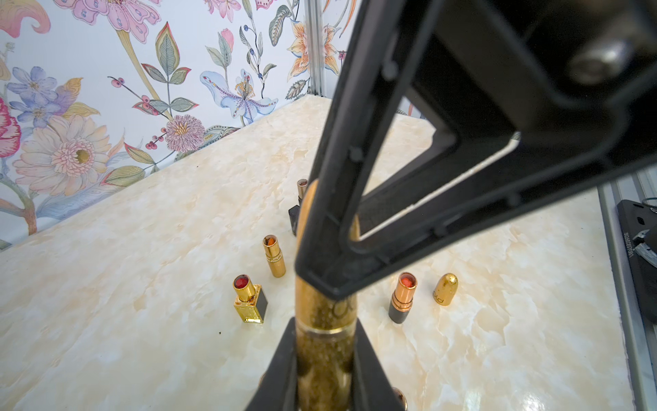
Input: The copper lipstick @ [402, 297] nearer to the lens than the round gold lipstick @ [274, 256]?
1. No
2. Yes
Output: 2
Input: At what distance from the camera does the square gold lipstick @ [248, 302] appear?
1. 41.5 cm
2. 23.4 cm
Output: 2
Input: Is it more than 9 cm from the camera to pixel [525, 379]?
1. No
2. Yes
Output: 2
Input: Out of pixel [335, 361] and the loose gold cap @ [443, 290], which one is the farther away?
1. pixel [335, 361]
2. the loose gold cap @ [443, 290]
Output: 2
